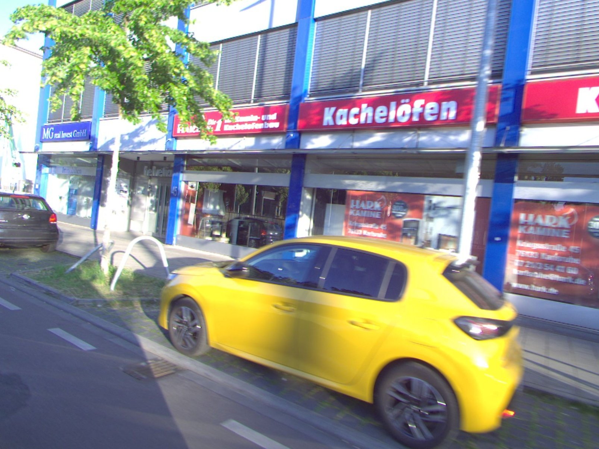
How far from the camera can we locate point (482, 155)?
14.2 ft

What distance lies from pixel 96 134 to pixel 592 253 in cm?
1689

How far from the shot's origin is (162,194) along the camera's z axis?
15620 millimetres

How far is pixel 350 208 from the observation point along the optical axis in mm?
9202

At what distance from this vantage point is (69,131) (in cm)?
1689

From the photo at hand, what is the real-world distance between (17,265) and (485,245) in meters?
9.75

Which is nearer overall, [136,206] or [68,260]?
[68,260]

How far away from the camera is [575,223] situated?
21.2 ft

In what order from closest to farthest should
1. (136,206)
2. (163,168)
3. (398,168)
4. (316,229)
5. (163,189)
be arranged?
(398,168) → (316,229) → (163,189) → (136,206) → (163,168)

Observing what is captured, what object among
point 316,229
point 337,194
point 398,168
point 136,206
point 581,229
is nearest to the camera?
point 581,229

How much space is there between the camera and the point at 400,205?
8466mm

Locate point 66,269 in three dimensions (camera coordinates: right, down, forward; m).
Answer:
(-4.39, 0.82, 7.27)

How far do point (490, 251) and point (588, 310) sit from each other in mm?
1875

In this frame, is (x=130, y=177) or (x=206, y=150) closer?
(x=206, y=150)

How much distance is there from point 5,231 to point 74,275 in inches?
135

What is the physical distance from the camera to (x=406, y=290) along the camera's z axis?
2883mm

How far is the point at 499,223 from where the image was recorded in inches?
278

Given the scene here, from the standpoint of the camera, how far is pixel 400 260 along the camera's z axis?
3.04 metres

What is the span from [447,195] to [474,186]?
3734 millimetres

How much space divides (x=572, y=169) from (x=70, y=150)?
18.6m

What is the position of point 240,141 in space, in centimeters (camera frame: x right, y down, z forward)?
(-169, -231, 1097)

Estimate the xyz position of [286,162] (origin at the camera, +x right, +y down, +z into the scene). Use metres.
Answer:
(-0.42, -1.96, 12.35)

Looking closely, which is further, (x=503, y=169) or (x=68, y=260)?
(x=68, y=260)
